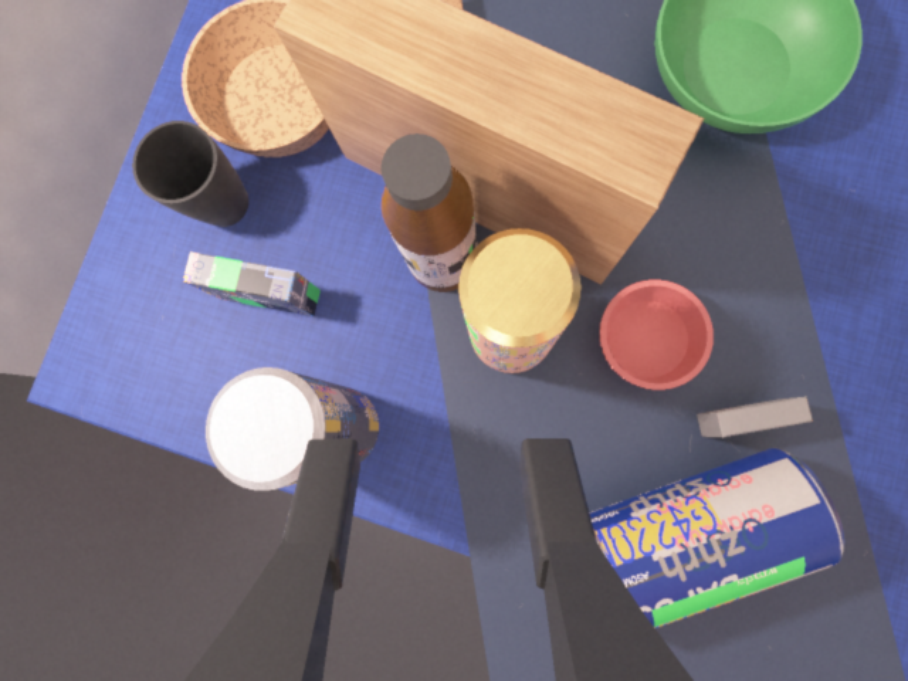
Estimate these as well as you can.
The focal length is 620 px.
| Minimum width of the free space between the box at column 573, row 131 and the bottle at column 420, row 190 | 8 mm |
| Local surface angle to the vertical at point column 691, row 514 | 52 degrees |
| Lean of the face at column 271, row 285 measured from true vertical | 90 degrees |
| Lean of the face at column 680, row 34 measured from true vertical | 54 degrees |
